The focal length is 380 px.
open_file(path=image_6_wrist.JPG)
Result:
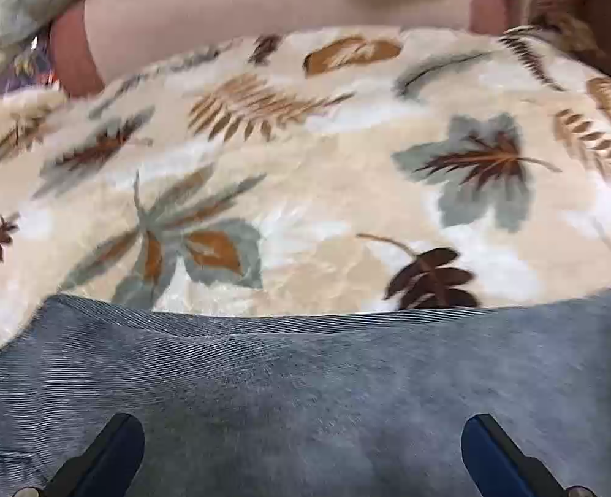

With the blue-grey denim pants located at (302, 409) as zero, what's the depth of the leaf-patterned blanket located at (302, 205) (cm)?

~10.8 cm

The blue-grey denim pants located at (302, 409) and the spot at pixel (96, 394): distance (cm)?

~10.9 cm

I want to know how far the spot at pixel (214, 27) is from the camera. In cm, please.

~50.9 cm

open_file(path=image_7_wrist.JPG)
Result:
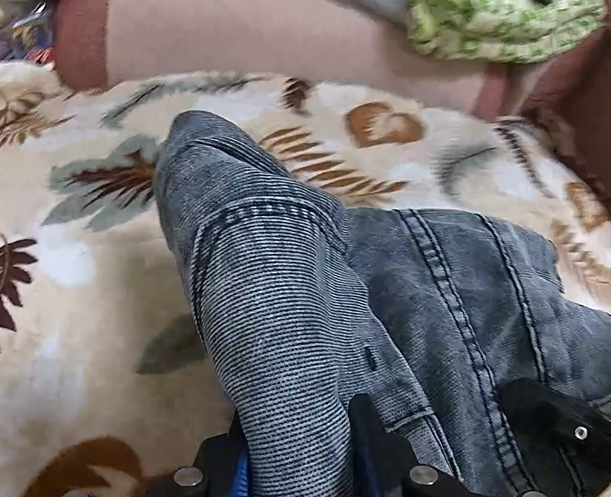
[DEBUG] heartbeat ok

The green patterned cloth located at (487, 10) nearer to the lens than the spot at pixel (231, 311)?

No

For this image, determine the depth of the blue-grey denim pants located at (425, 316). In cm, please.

~14.4 cm

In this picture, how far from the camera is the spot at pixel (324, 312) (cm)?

~10.7 cm

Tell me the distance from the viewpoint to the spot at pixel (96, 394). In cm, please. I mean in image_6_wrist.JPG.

~16.3 cm

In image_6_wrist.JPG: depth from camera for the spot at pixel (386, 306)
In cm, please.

~20.7 cm

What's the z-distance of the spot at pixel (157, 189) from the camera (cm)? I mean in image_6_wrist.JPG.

~29.4 cm

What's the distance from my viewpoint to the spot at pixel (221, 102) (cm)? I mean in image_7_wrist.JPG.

~44.1 cm

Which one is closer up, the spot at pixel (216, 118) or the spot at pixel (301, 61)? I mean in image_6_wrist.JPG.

The spot at pixel (216, 118)

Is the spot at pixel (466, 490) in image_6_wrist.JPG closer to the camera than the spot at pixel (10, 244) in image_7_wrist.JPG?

Yes

